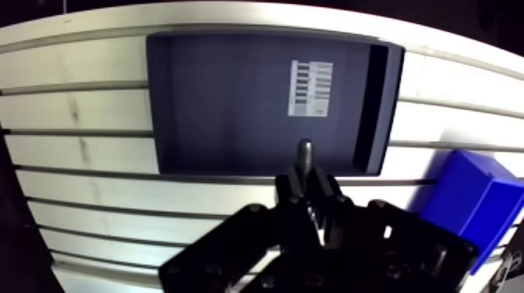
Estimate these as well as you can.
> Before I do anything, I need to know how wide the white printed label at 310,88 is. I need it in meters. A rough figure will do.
The white printed label at 310,88: about 0.04 meters.
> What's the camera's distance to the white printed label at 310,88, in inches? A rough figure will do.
It's about 10 inches away.
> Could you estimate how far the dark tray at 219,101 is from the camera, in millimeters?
Around 259 millimeters.
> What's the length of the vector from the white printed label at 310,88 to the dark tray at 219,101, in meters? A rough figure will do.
About 0.08 meters, straight-line.
